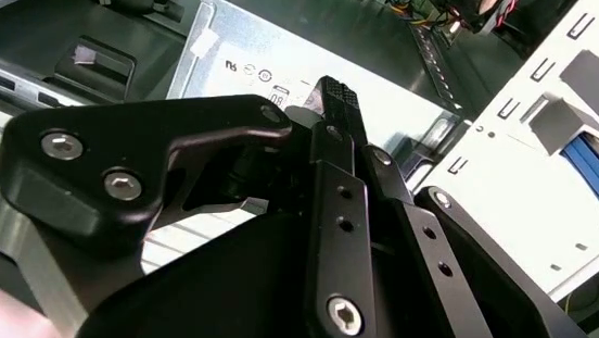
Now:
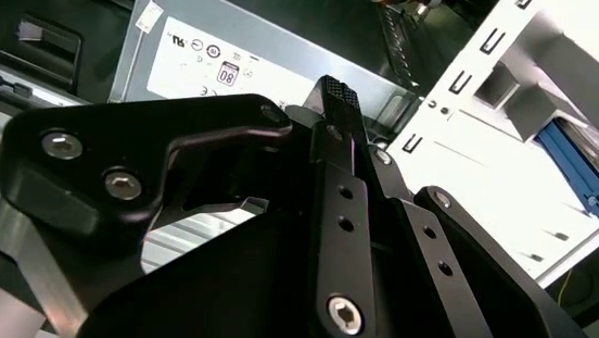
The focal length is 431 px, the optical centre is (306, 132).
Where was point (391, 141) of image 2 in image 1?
[436, 163]
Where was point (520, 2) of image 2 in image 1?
[571, 33]
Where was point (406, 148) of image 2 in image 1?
[451, 170]
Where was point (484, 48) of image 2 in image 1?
[534, 76]
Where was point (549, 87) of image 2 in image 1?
[576, 103]
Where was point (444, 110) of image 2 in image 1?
[491, 134]
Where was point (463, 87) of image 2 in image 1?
[511, 113]
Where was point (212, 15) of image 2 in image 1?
[265, 41]
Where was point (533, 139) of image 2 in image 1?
[559, 153]
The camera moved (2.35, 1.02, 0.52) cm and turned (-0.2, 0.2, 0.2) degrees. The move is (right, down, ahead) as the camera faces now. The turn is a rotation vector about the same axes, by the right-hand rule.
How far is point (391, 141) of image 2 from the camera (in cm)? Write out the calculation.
Same point in image 1: (436, 163)
Lens distortion: small
With the camera's turn undone = (436, 163) rotated by (0.2, -0.2, -0.2) degrees = (434, 161)
Parallax in x = 434 − 391 = 43 px
Pixels from centre = 434 − 306 = 128 px
Depth = (focal length × move right − pixels from centre × move ahead) ÷ parallax = (431 × 2.35 − 128 × 0.52) ÷ 43 = (1012.85 − 66.56) ÷ 43 = 946.29 ÷ 43 = 22.0 cm
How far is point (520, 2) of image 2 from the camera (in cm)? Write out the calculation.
Same point in image 1: (571, 33)
Lens distortion: small
With the camera's turn undone = (571, 33) rotated by (0.2, -0.2, -0.2) degrees = (569, 31)
Parallax in x = 569 − 520 = 49 px
Pixels from centre = 569 − 306 = 263 px
Depth = (focal length × move right − pixels from centre × move ahead) ÷ parallax = (431 × 2.35 − 263 × 0.52) ÷ 49 = (1012.85 − 136.76) ÷ 49 = 876.09 ÷ 49 = 17.9 cm
